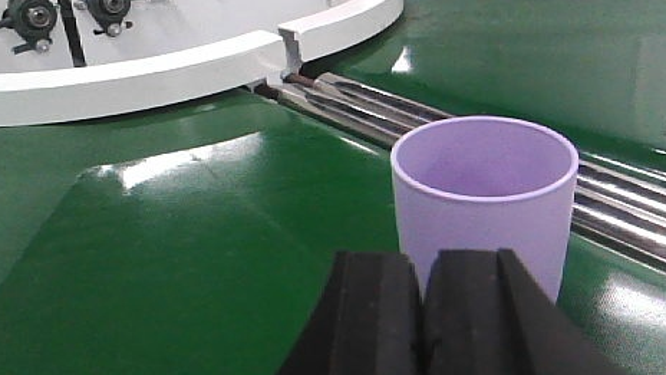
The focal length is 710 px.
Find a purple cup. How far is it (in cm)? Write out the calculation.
Position in the image: (484, 201)
Opposite edges: (396, 199), (572, 213)
Span in the image = √((572 - 396)² + (213 - 199)²) = 177 px
Physical span ≈ 7.0 cm
Depth = focal length × physical span / span in the image = 710 × 7.0 / 177 = 28.1 cm
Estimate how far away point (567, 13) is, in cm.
83.4
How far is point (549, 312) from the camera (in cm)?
9.7
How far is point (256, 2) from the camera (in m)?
1.09
